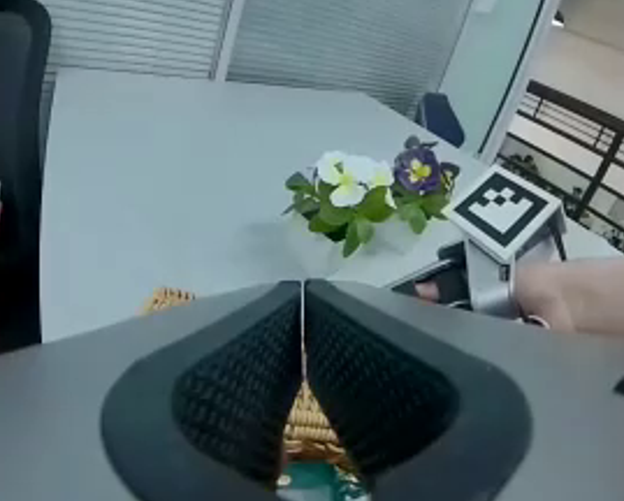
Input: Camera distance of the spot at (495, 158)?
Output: Approximately 2.495 metres.
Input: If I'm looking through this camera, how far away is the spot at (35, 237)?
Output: Approximately 0.595 metres.
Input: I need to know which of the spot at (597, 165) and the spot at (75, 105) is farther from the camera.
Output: The spot at (597, 165).
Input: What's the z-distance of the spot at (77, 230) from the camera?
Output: Approximately 0.342 metres.
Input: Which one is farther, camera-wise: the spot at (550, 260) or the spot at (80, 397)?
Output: The spot at (550, 260).
